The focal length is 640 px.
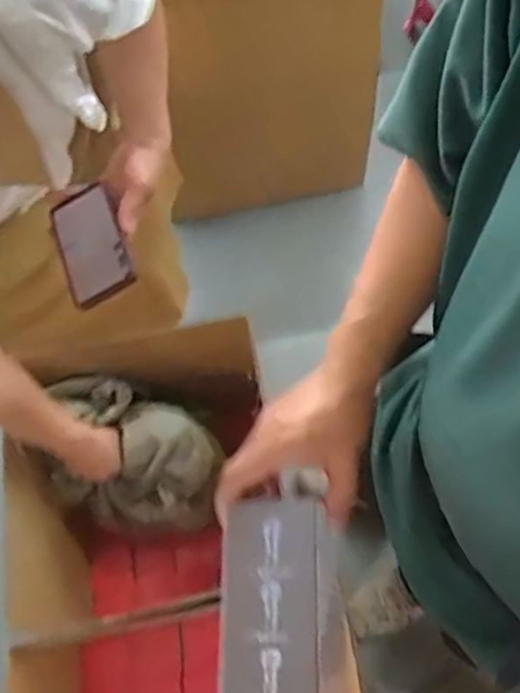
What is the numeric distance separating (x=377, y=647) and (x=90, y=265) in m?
1.045

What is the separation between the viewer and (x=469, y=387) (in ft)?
1.187

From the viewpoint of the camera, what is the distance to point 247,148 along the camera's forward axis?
139.1cm

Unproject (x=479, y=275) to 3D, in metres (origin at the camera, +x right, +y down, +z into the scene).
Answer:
(0.127, -0.041, 0.353)

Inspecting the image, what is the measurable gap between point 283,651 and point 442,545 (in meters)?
0.136

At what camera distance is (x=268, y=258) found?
155.1 centimetres

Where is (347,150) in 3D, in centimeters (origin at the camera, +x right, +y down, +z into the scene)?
(22.2, -48.3, 155.0)

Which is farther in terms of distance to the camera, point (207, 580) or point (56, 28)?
point (207, 580)

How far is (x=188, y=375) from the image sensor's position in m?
1.140

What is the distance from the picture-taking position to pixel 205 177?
1.380 metres

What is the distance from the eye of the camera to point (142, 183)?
0.756 m

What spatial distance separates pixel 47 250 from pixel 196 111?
0.395 meters

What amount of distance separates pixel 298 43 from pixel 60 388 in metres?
0.786

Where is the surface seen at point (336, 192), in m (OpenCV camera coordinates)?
(0.205, -0.403, 1.645)

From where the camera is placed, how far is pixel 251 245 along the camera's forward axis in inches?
60.73

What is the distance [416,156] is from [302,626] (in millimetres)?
346

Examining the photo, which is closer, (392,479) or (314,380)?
(314,380)

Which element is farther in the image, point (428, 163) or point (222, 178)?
point (222, 178)

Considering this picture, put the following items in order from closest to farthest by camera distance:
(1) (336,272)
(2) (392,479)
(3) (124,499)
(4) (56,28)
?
(4) (56,28) < (2) (392,479) < (3) (124,499) < (1) (336,272)

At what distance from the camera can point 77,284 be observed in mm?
721

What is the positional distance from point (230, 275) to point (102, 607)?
728mm

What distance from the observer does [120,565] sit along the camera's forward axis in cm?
123.8

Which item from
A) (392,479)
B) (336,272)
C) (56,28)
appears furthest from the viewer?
(336,272)
